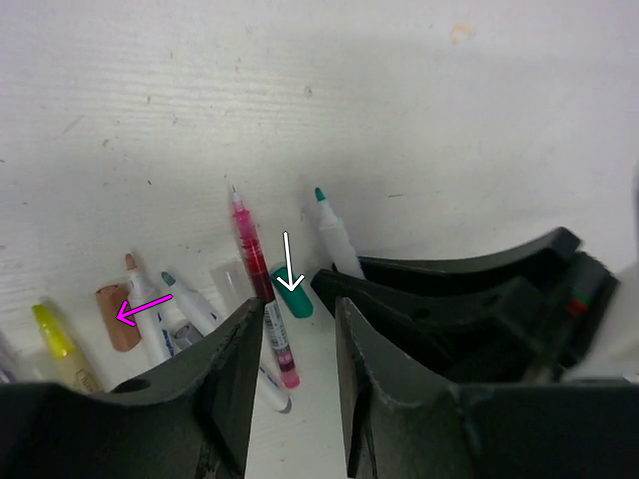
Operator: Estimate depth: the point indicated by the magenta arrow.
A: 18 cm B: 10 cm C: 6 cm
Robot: A: 18 cm
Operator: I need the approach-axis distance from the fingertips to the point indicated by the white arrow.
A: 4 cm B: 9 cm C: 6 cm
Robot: A: 4 cm
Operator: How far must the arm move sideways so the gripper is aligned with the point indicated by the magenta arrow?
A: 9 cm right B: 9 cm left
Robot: B: 9 cm left
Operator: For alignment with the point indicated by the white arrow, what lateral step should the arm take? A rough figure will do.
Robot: 1 cm left.
